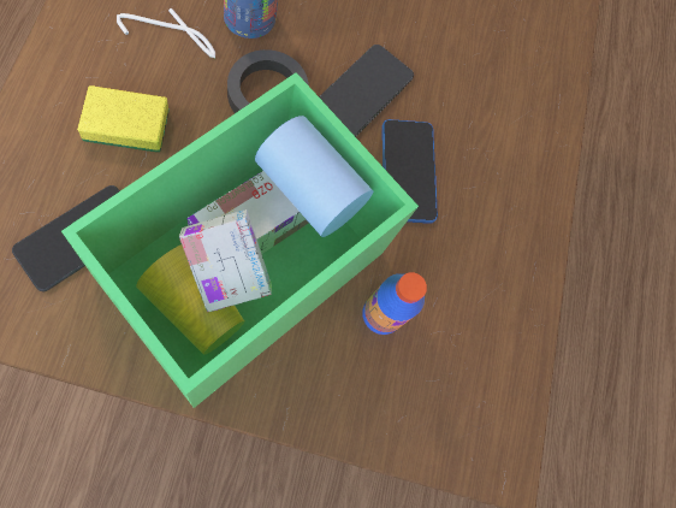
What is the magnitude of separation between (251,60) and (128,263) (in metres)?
0.318

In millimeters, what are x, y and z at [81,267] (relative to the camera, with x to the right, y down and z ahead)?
(-309, 17, 791)

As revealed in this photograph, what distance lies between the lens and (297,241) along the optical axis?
847 mm

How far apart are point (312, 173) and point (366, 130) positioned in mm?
246

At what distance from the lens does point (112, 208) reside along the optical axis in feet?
2.138

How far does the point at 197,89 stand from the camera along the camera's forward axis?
89.0cm

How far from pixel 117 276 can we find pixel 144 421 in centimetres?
62.7

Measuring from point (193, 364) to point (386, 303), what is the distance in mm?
240

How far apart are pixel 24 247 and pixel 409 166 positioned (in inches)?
19.60

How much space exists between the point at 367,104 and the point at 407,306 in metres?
0.326

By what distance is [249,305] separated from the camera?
813mm

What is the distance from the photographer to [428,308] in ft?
2.796

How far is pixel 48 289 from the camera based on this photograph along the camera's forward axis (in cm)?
77.9

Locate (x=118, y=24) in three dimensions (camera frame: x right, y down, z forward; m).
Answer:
(-0.304, -0.317, 0.896)

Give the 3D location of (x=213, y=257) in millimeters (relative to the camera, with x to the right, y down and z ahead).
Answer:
(-128, 3, 684)

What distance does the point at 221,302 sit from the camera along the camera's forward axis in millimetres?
704

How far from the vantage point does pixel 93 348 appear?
771mm

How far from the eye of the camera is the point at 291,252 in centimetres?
84.2
